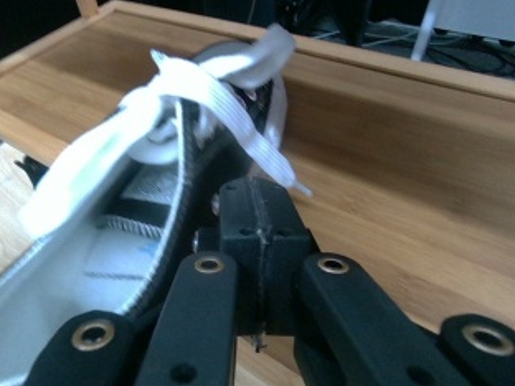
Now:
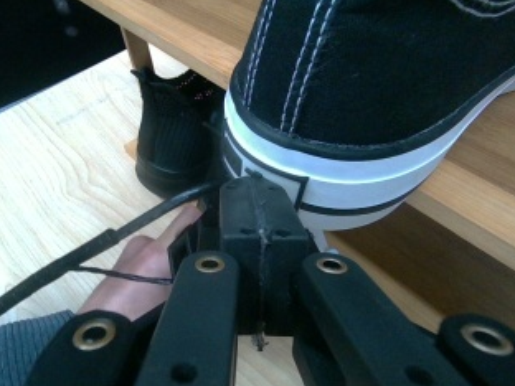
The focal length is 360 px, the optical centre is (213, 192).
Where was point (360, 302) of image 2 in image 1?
on the gripper
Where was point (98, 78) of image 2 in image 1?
[3, 157]
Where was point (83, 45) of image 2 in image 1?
out of view
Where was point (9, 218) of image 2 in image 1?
out of view
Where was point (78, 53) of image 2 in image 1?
out of view
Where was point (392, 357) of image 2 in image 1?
on the gripper
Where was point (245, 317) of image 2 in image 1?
on the gripper
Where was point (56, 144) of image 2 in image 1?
out of view
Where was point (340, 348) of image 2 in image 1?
on the gripper
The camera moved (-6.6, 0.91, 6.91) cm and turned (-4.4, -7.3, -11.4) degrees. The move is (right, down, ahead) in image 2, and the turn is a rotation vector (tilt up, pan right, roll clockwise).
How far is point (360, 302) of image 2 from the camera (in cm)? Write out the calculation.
Same point in image 1: it moves with the camera, so can't triangulate
Depth by eye: about 6.1 cm
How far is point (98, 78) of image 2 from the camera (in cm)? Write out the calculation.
Same point in image 1: (3, 157)
Lens distortion: small
Corrected for the turn = (3, 157) rotated by (4.4, 7.3, 11.4) degrees = (71, 97)
Shift in x = 71 - 98 = -27 px
Pixels from centre = 71 - 213 = -142 px
Depth = (focal length * move right - pixels from centre * move ahead) / shift = (360 * (-6.6) - (-142) * 6.91) / (-27) = (-2376 - (-981.22)) / (-27) = -1394.78 / (-27) = 51.7 cm
